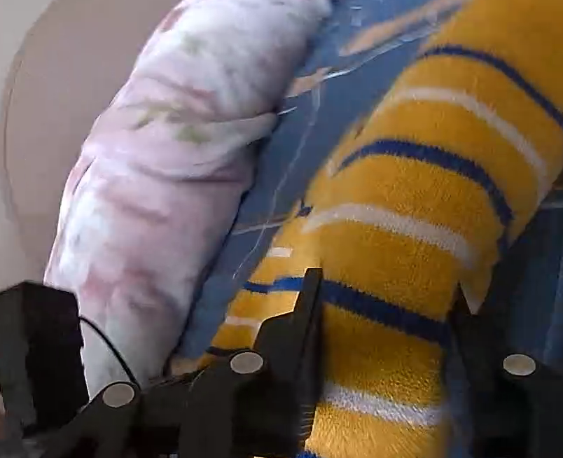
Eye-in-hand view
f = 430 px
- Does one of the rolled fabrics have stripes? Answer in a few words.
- Yes, it does.
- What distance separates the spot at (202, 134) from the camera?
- 21.0 in.
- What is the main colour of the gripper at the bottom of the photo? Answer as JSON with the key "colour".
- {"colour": "black"}
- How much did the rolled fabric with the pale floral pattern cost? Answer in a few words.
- Can't tell from the photo.
